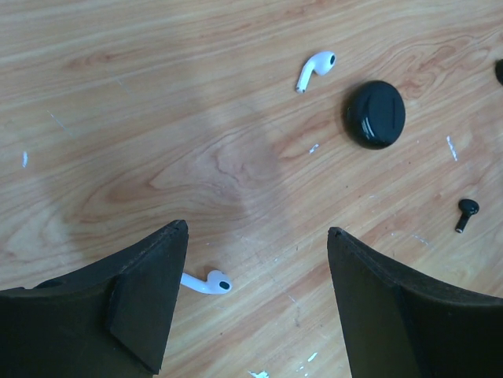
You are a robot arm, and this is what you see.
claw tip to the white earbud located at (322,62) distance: 123 millimetres
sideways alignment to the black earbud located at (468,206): 199 millimetres right
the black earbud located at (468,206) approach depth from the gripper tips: 96 millimetres
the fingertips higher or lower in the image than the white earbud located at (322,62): lower
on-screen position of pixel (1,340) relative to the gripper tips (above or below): below
